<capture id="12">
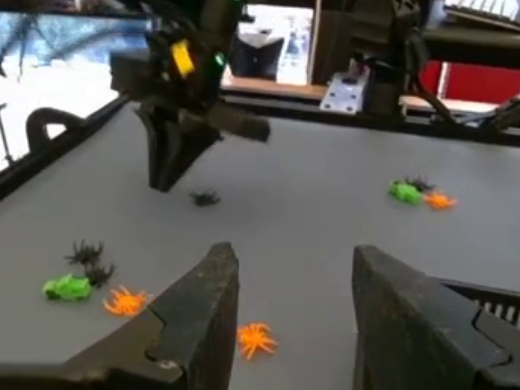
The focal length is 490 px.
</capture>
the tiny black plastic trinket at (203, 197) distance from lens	0.50 m
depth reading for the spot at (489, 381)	0.06 m
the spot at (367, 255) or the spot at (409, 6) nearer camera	the spot at (367, 255)
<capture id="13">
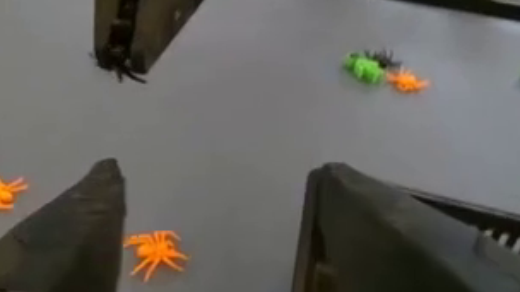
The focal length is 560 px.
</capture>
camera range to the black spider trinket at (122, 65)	0.15 m
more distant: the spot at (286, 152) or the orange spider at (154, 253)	the spot at (286, 152)
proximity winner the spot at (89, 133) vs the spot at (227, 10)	the spot at (89, 133)
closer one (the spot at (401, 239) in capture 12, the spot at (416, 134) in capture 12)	the spot at (401, 239) in capture 12
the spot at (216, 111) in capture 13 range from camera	0.40 m
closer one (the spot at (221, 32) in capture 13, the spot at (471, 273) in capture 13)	the spot at (471, 273) in capture 13
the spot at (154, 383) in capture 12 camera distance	0.05 m
